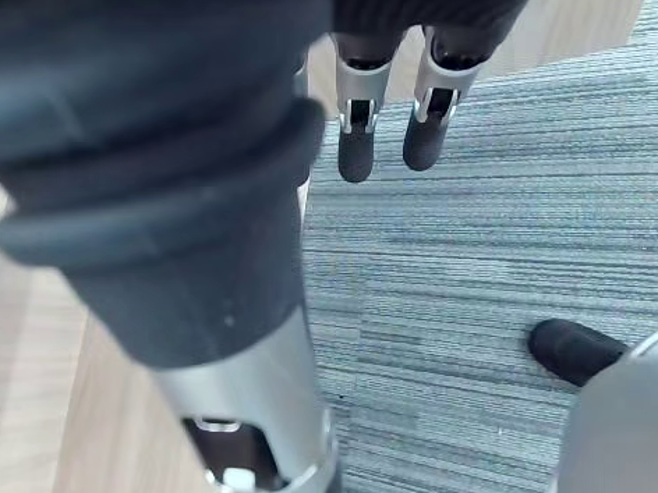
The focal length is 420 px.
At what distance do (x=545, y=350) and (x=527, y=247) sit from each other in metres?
0.14

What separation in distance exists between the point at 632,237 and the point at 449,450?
34.8cm

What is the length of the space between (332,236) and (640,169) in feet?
1.33

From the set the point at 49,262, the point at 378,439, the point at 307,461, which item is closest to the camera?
the point at 49,262

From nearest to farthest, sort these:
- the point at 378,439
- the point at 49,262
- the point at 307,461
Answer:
the point at 49,262 → the point at 307,461 → the point at 378,439

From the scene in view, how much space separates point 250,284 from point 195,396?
0.02m

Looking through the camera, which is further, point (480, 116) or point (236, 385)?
point (480, 116)

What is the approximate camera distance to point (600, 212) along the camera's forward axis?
0.56 m

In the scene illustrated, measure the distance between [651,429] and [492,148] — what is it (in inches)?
19.58

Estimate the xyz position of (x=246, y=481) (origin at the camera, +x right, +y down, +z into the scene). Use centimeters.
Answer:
(-1.6, 4.4, 7.6)

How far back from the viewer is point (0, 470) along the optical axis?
22.11 inches

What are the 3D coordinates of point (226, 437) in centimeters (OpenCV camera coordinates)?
(-1.8, 3.3, 7.0)

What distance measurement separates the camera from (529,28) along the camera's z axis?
0.50 meters

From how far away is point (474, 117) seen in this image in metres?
0.64

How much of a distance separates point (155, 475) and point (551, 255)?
0.63 m

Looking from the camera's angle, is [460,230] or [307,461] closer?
[307,461]

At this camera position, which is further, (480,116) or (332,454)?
(480,116)

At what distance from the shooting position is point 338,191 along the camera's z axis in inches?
27.03

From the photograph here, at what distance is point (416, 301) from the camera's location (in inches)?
23.97

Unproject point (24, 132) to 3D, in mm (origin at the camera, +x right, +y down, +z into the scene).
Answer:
(-32, -12, 43)

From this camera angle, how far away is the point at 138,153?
4.6 centimetres

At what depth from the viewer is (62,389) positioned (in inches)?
25.67

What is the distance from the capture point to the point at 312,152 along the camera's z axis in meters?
0.06
